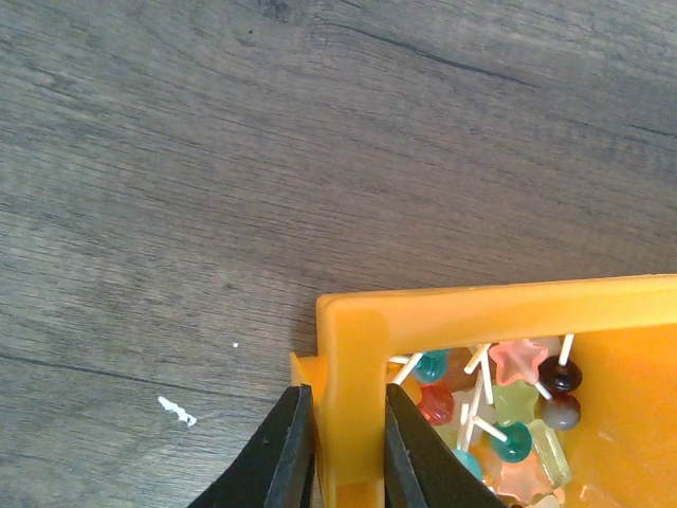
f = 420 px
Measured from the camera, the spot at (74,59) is 5.1 inches away.
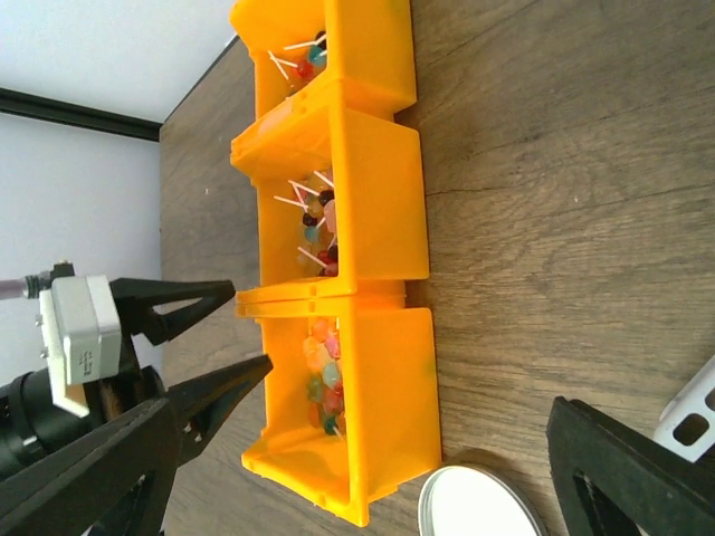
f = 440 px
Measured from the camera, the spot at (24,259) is 26.9 inches away.
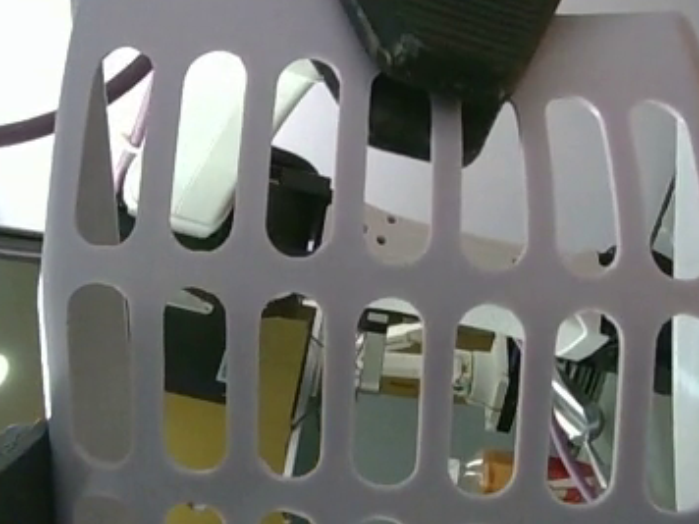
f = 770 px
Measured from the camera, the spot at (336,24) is 3.5 inches away.
